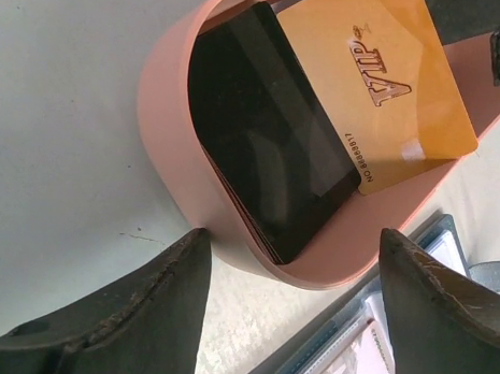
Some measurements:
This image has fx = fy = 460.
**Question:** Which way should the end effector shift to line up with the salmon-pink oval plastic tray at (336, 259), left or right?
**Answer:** That's right.

